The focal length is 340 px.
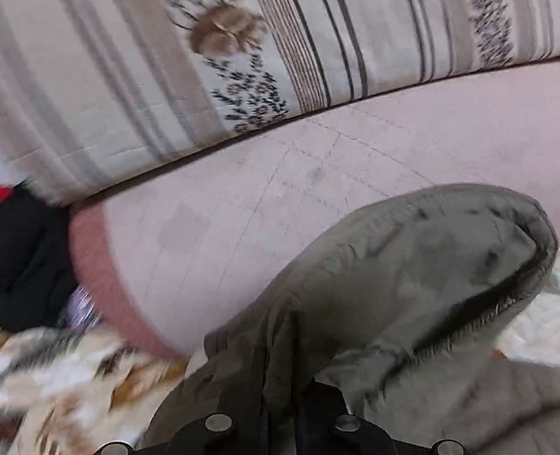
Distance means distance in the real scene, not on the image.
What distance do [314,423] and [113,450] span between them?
0.166 feet

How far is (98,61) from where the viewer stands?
0.235m

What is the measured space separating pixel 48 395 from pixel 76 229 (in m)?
0.248

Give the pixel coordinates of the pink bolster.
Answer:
[281, 189]

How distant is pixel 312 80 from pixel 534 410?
1.179ft

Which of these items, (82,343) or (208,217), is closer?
(208,217)

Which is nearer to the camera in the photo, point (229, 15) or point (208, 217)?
point (229, 15)

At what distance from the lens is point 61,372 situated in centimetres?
37.0

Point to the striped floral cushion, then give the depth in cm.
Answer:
(281, 20), 24.5 cm

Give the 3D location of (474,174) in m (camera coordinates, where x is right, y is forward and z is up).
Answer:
(0.192, 0.290, 0.057)

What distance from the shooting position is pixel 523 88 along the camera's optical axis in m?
0.285

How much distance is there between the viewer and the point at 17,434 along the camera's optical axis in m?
0.324

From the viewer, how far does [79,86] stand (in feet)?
0.799

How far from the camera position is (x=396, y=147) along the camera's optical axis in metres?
0.297

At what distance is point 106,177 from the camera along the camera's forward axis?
31.1 centimetres

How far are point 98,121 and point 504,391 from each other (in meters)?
0.447

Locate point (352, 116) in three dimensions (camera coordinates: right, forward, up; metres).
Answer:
(0.070, 0.308, 0.109)

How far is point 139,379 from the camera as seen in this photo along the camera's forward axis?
1.241 ft

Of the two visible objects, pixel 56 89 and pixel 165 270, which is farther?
pixel 165 270
